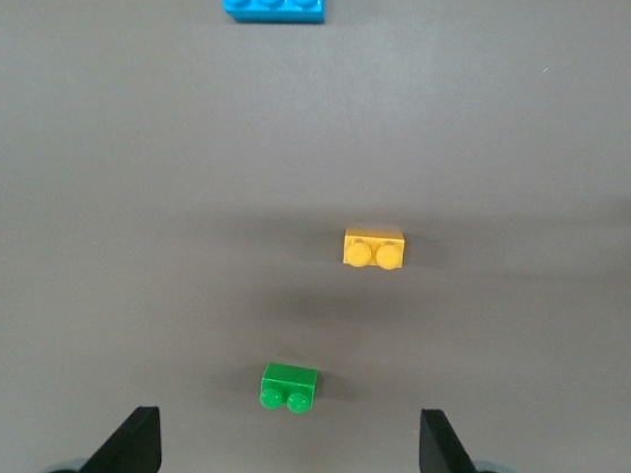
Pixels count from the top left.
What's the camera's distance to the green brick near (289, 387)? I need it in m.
0.508m
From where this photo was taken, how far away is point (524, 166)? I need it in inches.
18.4in
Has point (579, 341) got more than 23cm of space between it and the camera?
Yes
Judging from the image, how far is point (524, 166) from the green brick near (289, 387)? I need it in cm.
35.9cm
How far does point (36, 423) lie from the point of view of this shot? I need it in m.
0.602m
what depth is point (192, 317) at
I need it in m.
0.543m
